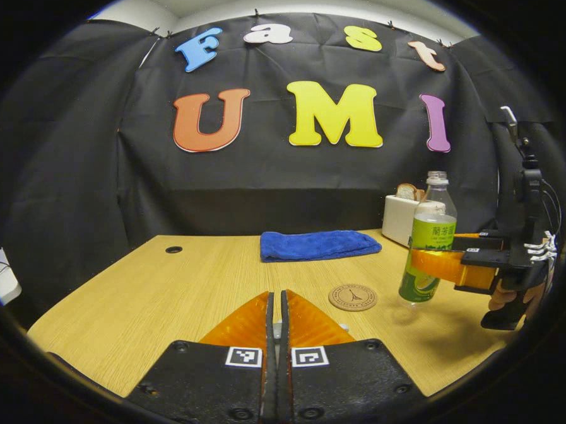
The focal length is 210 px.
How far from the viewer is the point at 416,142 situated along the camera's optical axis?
0.593 metres

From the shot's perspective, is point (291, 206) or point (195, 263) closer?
point (195, 263)

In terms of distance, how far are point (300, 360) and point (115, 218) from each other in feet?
2.786

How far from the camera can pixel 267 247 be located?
1.643 feet

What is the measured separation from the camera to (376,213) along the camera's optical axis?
0.661 meters

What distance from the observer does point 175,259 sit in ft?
1.490

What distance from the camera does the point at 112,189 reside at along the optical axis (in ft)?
1.854

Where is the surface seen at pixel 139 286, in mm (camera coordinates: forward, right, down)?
(300, -288, 173)

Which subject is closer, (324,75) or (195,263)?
(195,263)

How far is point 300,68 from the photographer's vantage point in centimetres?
57.9

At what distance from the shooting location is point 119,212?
60.4cm

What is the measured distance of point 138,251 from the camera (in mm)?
482

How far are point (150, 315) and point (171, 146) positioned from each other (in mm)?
647

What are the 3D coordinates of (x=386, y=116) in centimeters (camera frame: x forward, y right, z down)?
(58.7, 38.6, -39.5)

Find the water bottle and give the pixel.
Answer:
(430, 232)

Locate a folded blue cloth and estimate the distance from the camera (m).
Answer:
(320, 244), 0.522 m

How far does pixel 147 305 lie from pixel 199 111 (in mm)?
727

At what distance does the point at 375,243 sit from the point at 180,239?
0.619m

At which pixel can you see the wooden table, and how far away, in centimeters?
[155,295], 28.3 centimeters

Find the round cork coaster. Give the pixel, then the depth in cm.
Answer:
(353, 298), 30.3 cm
